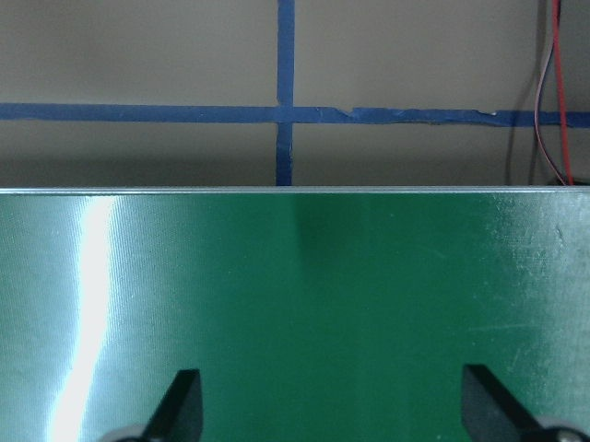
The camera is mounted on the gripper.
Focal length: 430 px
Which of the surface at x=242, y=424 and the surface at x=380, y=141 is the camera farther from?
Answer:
It would be the surface at x=380, y=141.
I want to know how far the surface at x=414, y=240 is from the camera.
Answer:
21.0 cm from the camera.
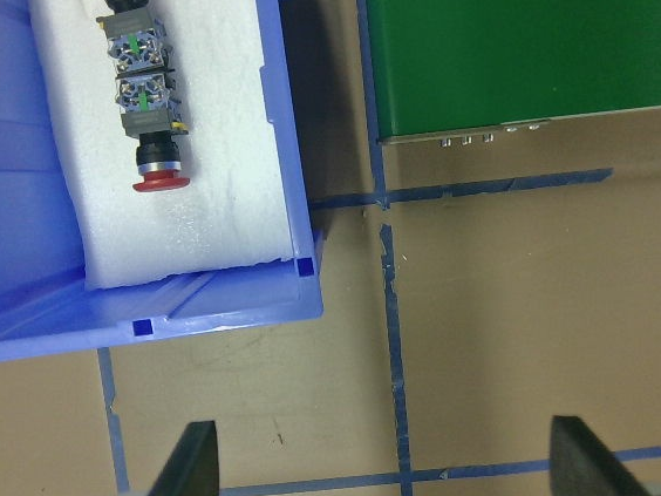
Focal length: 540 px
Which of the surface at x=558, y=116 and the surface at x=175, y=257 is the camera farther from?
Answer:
It would be the surface at x=175, y=257.
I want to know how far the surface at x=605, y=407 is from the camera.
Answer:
45.0 cm from the camera.
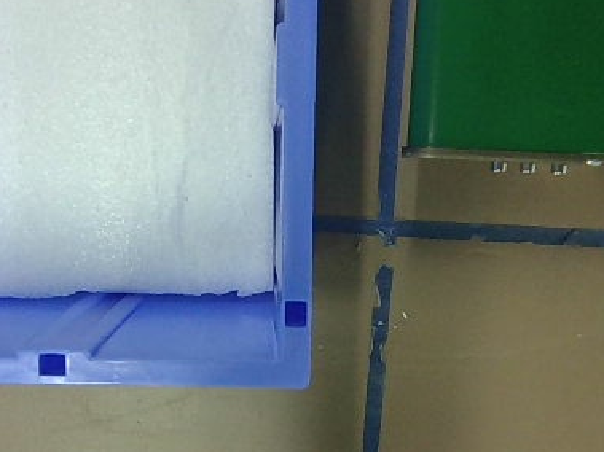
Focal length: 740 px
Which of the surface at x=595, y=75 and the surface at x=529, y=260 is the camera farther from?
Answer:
It would be the surface at x=529, y=260.
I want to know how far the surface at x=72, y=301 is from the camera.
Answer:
37.0 cm from the camera.
